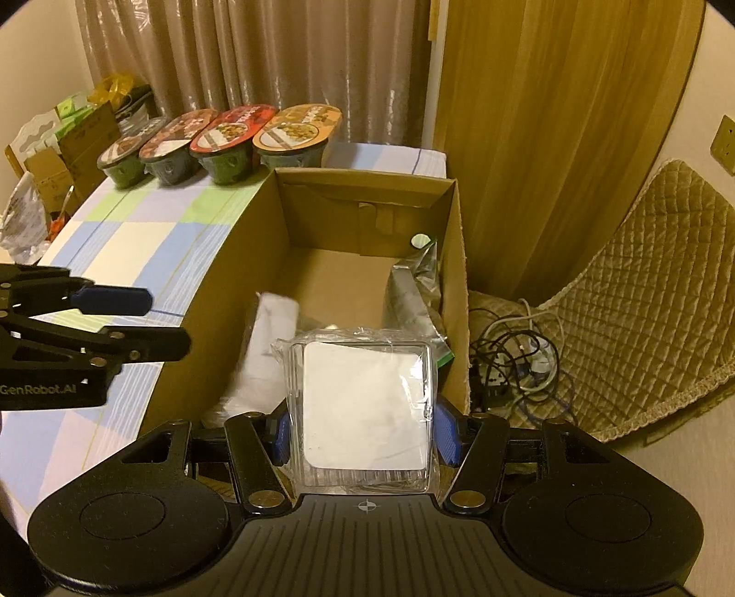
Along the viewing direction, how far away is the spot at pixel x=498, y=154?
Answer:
60.6 cm
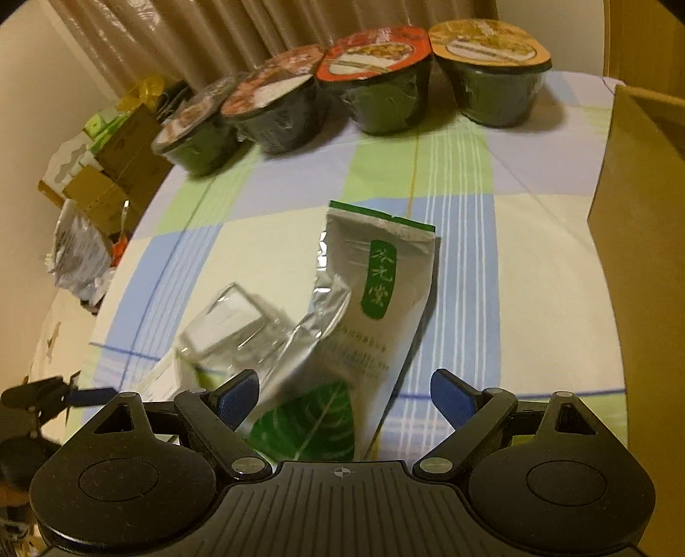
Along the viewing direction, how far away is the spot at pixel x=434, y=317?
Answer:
21.7 cm
